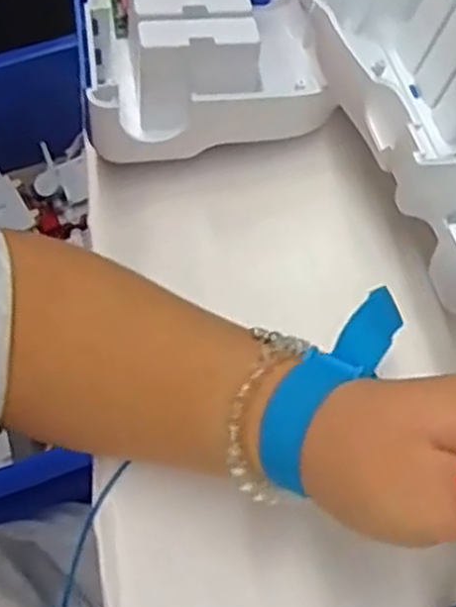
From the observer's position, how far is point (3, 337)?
314 millimetres

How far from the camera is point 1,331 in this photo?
313mm

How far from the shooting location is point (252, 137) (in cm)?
39.7

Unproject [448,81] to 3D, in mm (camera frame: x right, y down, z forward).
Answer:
(104, -105, 353)

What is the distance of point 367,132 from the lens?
333mm

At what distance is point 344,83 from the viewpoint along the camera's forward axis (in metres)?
0.375

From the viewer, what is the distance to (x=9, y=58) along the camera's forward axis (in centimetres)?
72.4

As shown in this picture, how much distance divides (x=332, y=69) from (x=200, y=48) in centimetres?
6.6

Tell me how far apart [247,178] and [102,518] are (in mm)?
184

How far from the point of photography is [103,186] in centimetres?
41.4

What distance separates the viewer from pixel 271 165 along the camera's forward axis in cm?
40.6

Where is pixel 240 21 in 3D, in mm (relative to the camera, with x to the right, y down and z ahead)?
(6, -141, 373)

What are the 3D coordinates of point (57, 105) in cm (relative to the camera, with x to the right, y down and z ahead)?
(-17.2, -20.2, 77.1)

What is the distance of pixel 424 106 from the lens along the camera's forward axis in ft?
1.218
